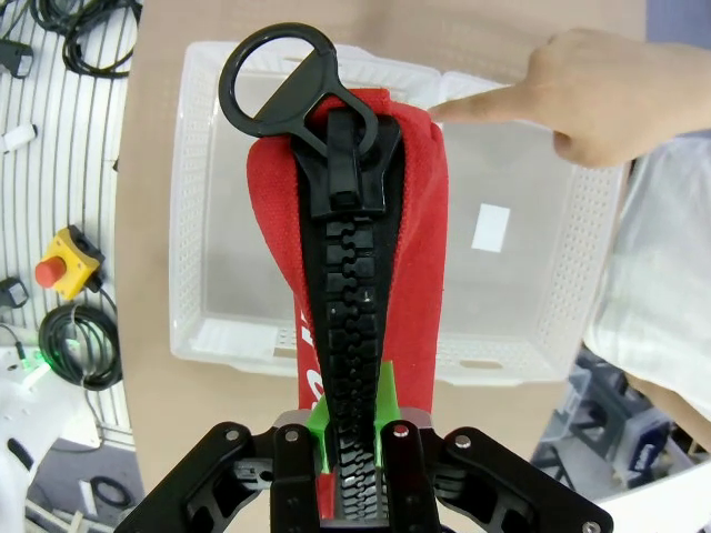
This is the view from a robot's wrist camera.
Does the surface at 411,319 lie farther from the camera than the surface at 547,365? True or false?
false
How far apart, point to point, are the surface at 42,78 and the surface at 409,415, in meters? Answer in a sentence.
The Euclidean distance from the surface at 42,78 to the surface at 409,415 measures 0.665 meters.
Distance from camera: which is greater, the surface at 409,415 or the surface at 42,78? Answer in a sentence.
Between the surface at 409,415 and the surface at 42,78, the object deeper in the scene is the surface at 42,78.
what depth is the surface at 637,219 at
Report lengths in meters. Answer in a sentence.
Seen from the camera, the surface at 637,219 lies at a depth of 0.466 meters.
